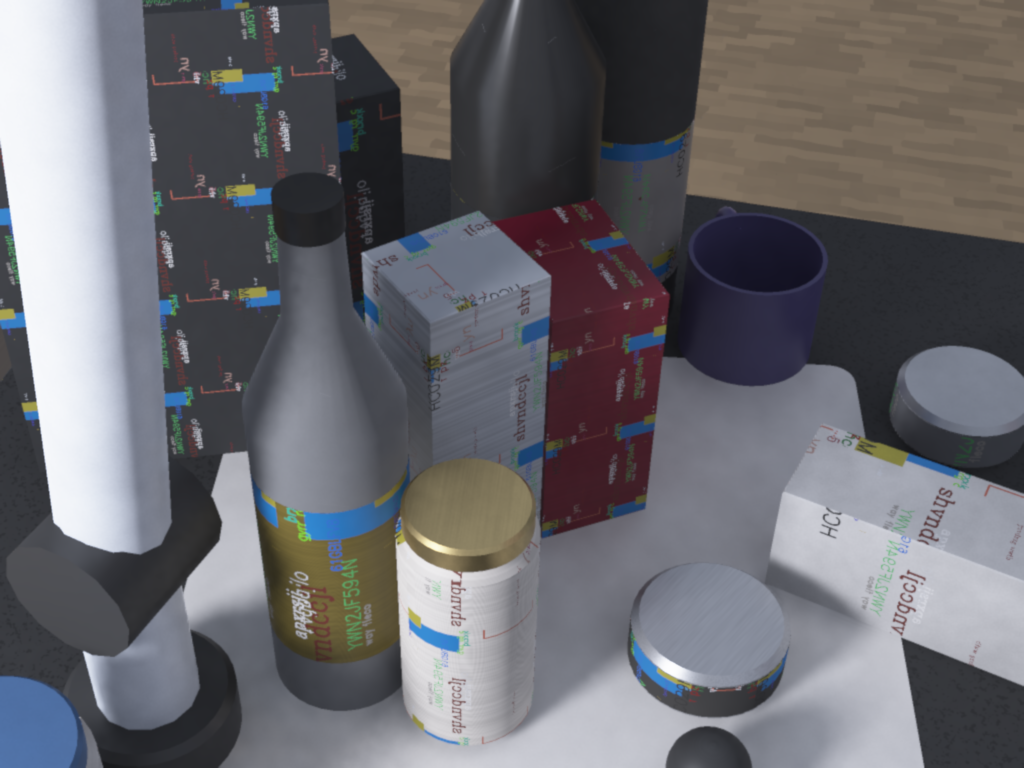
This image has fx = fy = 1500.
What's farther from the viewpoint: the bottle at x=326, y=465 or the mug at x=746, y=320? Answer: mug
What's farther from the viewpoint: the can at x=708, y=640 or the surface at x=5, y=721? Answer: can at x=708, y=640
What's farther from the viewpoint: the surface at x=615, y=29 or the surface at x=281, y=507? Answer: surface at x=615, y=29
